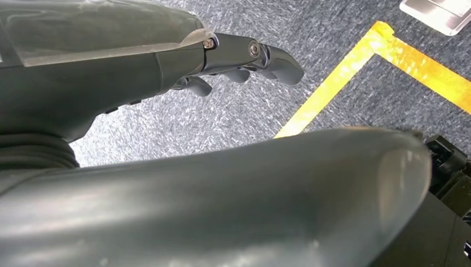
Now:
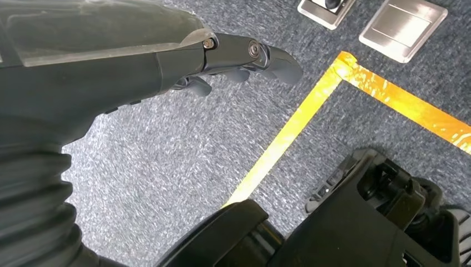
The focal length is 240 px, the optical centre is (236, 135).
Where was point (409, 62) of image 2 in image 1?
[456, 34]
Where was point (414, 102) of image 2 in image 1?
[456, 81]
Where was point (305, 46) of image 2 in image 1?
[336, 14]
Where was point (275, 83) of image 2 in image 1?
[299, 55]
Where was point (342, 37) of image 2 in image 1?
[380, 5]
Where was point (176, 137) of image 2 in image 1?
[192, 108]
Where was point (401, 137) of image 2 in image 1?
[435, 120]
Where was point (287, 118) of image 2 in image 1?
[310, 93]
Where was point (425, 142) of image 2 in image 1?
[463, 127]
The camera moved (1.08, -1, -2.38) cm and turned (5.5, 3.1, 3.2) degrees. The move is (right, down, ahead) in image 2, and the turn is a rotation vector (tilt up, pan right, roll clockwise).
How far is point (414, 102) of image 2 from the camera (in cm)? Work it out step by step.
Match in image 1: (456, 81)
Lens distortion: small
With the camera's turn undone = (456, 81) rotated by (-5.5, -3.1, -3.2) degrees = (427, 96)
Parallax in x = 427 - 414 = 13 px
Pixels from centre = 427 - 236 = 191 px
Depth = (focal length × move right - pixels from centre × move ahead) / parallax = (240 × 1.08 - 191 × (-2.38)) / 13 = (259.2 - (-454.58)) / 13 = 713.78 / 13 = 54.9 cm
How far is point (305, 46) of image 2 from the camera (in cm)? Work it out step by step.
Match in image 1: (336, 14)
Lens distortion: small
With the camera's turn undone = (336, 14) rotated by (-5.5, -3.1, -3.2) degrees = (311, 39)
Parallax in y = 39 - 46 = -7 px, too small to triangulate
Estimated depth ≈ 66.5 cm
